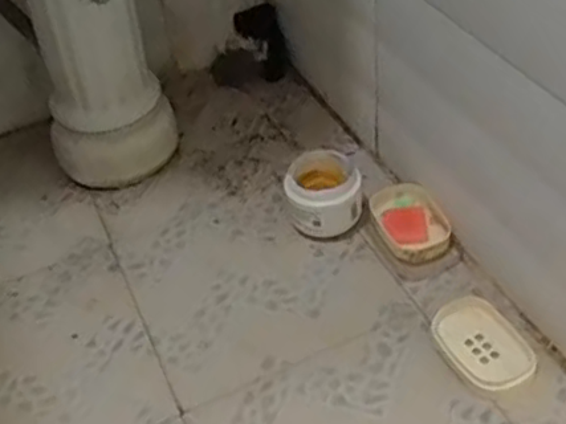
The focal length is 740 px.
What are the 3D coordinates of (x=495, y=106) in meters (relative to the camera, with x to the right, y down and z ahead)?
(0.226, -0.112, 0.784)

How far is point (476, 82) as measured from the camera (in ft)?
2.635

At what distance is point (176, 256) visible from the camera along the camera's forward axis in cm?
101.1

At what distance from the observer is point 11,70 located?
1208 millimetres

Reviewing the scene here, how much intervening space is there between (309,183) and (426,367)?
0.304 meters

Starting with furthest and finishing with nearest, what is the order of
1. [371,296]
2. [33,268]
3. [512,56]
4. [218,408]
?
[33,268] → [371,296] → [218,408] → [512,56]

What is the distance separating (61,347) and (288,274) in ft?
0.956

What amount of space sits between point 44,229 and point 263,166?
33.4 cm

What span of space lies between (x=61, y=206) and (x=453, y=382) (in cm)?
62.8

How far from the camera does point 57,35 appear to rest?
0.967 m

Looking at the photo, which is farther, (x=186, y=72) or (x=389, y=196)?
(x=186, y=72)

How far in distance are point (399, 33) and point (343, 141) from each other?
0.296 m

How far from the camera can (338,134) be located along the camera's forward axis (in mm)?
1210

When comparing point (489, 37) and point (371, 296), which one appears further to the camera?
point (371, 296)

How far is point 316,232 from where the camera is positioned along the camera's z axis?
1007mm

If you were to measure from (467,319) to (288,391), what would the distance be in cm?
22.4

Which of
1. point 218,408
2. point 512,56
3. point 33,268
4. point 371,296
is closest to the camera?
point 512,56

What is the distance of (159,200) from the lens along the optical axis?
3.652 ft

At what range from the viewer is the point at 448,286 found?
3.048 feet

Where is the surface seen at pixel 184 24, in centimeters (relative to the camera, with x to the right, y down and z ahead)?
(-17.0, -32.6, 129.7)

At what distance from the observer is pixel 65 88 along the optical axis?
3.393 ft

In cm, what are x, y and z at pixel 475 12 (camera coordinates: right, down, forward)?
(19.7, -20.5, 75.4)

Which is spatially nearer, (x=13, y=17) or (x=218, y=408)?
(x=218, y=408)
